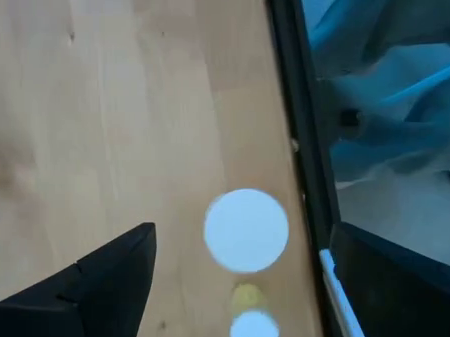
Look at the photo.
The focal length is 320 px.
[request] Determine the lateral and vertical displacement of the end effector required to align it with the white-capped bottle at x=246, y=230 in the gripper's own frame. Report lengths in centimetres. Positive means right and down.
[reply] 0.9, 2.9
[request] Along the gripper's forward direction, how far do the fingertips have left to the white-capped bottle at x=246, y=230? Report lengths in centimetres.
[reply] 6.0
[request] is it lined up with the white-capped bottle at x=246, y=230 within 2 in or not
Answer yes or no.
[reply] Yes.
